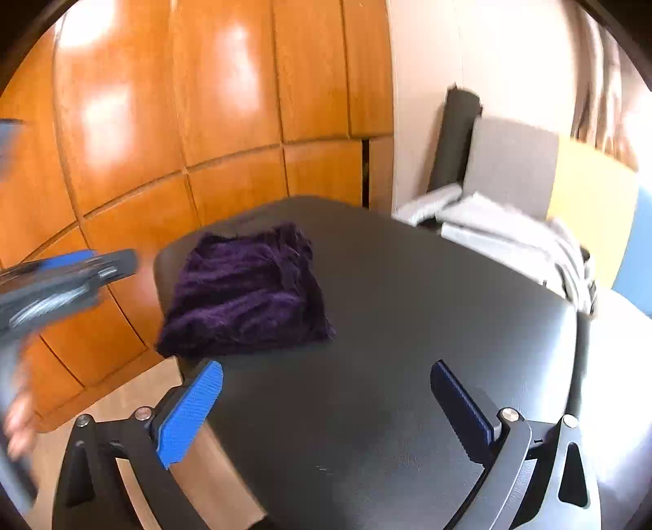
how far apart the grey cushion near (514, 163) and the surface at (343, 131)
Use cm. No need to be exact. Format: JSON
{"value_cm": 69}
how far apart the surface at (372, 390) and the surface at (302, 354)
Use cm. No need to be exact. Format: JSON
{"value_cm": 8}
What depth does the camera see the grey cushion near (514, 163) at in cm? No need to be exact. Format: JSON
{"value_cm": 67}
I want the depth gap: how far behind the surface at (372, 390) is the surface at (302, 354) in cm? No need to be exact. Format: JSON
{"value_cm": 4}
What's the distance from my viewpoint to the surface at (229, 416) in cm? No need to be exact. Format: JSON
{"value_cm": 21}
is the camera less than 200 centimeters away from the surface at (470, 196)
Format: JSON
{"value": true}
